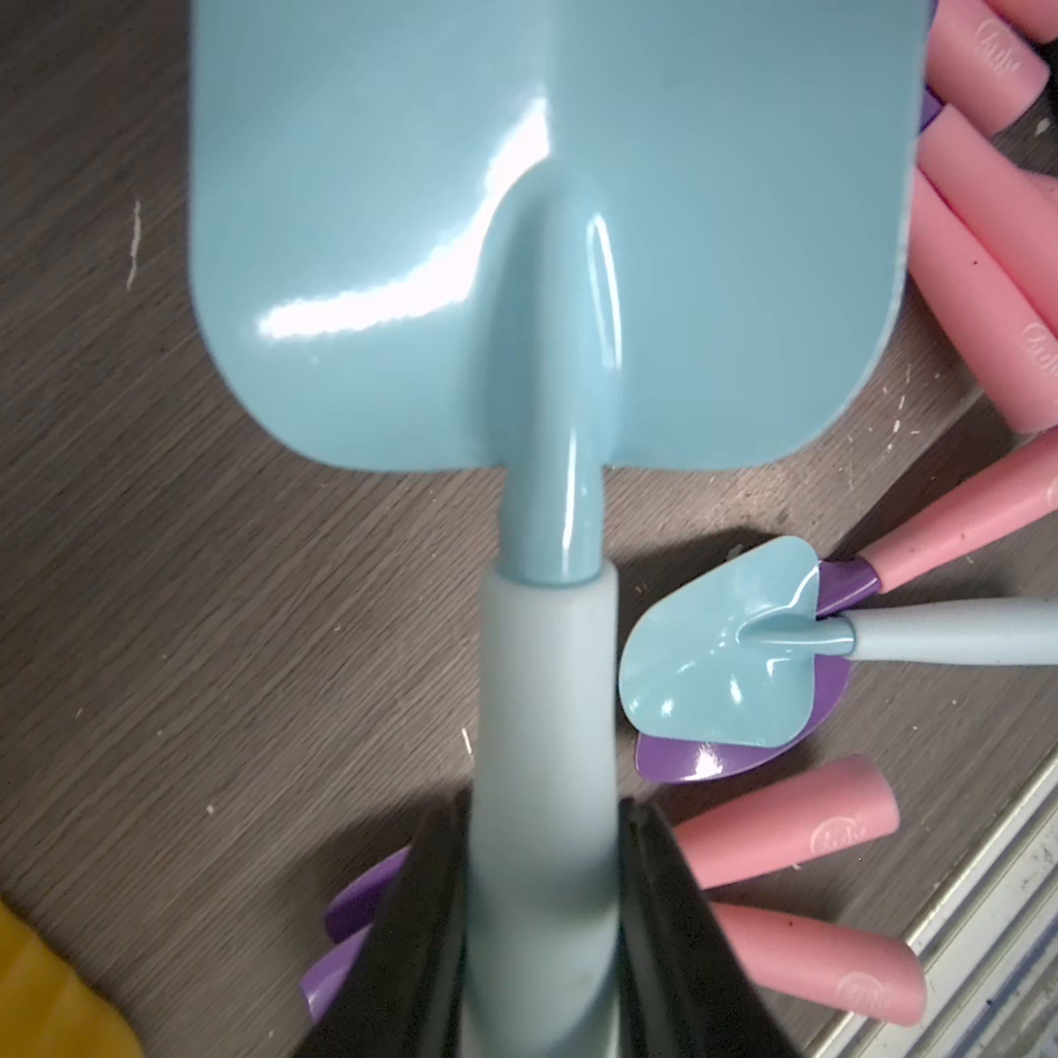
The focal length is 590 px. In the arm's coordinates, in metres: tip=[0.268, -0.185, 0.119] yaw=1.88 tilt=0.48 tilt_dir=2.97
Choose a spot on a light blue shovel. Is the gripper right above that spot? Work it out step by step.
Light blue shovel: pixel (548, 229)
Where the gripper would land: (531, 843)
Error right in the image: about -0.004 m
Error up in the image: about 0.081 m
Image right, in the arm's axes = (cos(yaw), sin(yaw)) = (cos(1.88), sin(1.88)) = (-0.304, 0.953)
Image up, in the arm's axes = (-sin(yaw), cos(yaw)) = (-0.953, -0.304)
Move = error right * image right + error up * image up = -0.004 * (-0.304, 0.953) + 0.081 * (-0.953, -0.304) = (-0.076, -0.028) m
New position = tip + move = (0.268, -0.185) + (-0.076, -0.028) = (0.192, -0.213) m
Length of the move = sqrt((-0.076)^2 + (-0.028)^2) = 0.081 m
Lined up (within 0.02 m)? 0.081 >= 0.02, so no
